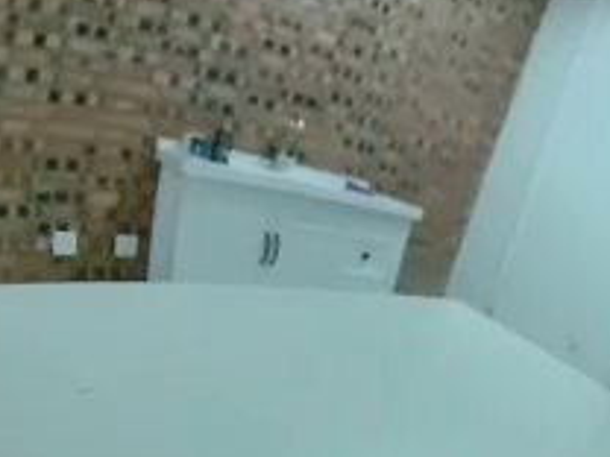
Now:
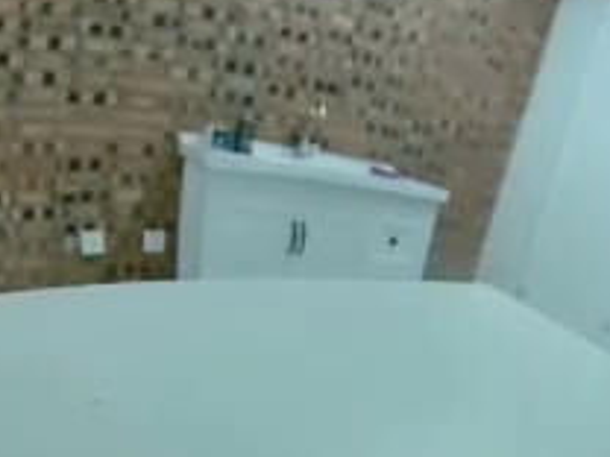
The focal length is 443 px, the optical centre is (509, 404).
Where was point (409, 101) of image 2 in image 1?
[386, 118]
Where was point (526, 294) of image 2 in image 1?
[495, 312]
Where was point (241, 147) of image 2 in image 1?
[219, 156]
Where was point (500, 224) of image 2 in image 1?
[471, 243]
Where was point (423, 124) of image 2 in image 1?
[399, 142]
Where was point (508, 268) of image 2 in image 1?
[478, 286]
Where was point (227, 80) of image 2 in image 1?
[208, 88]
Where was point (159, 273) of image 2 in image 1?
[130, 277]
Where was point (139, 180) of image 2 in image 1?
[115, 183]
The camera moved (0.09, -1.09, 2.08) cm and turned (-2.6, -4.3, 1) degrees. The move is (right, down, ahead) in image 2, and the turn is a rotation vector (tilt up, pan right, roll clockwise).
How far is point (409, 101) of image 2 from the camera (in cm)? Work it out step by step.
Match in image 1: (386, 118)
Lens distortion: too large to triangulate
Depth: about 183.3 cm
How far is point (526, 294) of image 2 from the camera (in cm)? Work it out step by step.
Match in image 1: (495, 312)
Lens distortion: small
Corrected for the turn = (495, 312) rotated by (2.6, 4.3, -1) degrees = (526, 291)
Parallax in y = 291 - 294 = -3 px, too small to triangulate
Depth: about 252.3 cm
